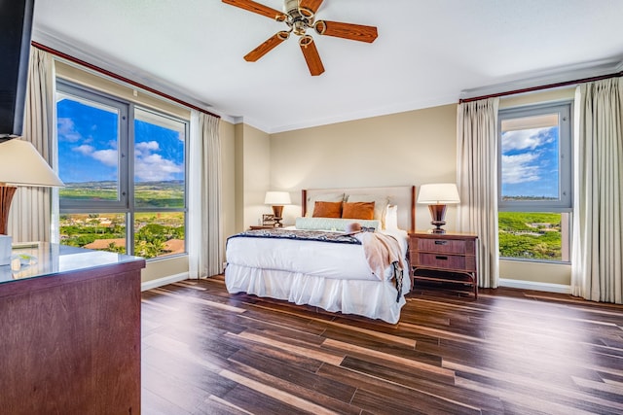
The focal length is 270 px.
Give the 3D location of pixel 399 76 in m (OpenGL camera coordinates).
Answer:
(1.02, 1.51, -3.10)

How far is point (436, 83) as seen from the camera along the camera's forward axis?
10.7ft

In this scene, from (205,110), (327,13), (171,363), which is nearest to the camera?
(171,363)

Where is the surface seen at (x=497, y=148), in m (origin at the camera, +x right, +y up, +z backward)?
(2.44, 0.78, -3.52)

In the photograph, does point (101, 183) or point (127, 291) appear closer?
point (127, 291)

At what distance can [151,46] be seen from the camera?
2523 mm

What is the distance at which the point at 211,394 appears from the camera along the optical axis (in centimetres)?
147

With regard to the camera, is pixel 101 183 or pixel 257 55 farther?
pixel 101 183

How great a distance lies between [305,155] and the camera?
4723mm

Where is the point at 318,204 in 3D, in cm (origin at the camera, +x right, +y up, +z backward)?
(11, 4, -410)

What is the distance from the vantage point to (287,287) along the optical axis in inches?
110

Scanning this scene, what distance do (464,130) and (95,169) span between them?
14.6 feet

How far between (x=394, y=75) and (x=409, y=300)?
8.32ft

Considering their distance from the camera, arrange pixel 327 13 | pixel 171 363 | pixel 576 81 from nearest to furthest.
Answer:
pixel 171 363 → pixel 327 13 → pixel 576 81

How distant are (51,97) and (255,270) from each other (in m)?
2.46

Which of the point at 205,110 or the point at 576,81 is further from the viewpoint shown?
the point at 205,110

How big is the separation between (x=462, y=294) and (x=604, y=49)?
279 cm

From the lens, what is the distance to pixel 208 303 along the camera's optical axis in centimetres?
281

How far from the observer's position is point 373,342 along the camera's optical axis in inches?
79.3

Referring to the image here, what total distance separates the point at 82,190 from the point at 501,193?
4.96 m

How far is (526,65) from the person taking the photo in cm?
288

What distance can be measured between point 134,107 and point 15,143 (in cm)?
234

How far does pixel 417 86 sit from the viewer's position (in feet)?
11.0
